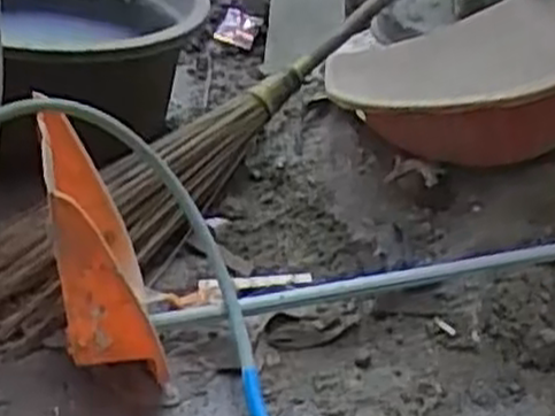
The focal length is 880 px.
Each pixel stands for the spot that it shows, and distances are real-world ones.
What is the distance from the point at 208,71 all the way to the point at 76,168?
863 mm

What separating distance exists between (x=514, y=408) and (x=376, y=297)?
21.9 centimetres

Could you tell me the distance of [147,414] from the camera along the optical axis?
3.201 ft

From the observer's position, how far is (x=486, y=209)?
1.227 metres

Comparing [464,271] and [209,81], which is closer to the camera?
[464,271]

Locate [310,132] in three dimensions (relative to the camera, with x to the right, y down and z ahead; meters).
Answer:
(0.051, -0.113, 1.332)

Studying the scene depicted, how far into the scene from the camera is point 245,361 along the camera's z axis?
1054 mm

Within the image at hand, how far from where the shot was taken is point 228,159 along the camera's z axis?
4.416 ft

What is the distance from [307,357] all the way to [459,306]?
203 mm

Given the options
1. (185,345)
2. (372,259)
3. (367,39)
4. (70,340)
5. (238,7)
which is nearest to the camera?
(70,340)

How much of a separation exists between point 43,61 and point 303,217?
44.6 cm

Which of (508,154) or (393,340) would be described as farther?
(508,154)

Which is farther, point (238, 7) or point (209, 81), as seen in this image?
point (238, 7)

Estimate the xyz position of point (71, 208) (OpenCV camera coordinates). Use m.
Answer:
(-0.182, 0.001, 0.792)

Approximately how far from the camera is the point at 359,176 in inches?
50.67

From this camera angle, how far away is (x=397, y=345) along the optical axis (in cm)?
107.5

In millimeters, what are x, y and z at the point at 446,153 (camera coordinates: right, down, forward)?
(236, -76, 1219)

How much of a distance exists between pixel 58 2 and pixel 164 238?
0.909 meters

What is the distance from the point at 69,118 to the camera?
1092mm

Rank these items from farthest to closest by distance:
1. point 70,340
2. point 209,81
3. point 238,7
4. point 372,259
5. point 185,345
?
point 238,7 > point 209,81 > point 372,259 > point 185,345 > point 70,340

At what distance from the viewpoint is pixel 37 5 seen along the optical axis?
1.945m

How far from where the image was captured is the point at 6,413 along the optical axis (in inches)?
37.61

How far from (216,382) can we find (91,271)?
0.260m
